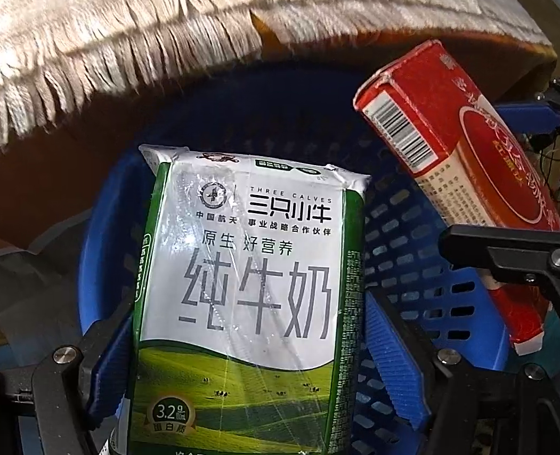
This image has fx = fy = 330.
(1) The red box located at <466, 165> is how far from the camera? Reply in plain English.
Solution: Roughly 10.7 cm from the viewpoint.
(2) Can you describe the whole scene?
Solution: A green and white milk carton with Chinese writing sits between the black and blue fingers of a gripper, above a blue slotted basket. A red package with a barcode is to the right, near more black and blue gripper parts. A pale fringed cloth runs along the top of the view.
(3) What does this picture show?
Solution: A gripper is around a green and white carton of milk over a blue plastic basket, with a red package off to the right.
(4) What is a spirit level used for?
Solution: A spirit level is used to check whether a surface is perfectly horizontal or vertical.
(5) How far does the spot at <451, 49> lie from the point of view of this shot? Reply in plain English.
Solution: Around 17.6 cm.
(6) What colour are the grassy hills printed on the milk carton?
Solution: The printed hills are green.
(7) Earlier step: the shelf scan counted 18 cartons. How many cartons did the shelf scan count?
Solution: The shelf scan counted 18 cartons.
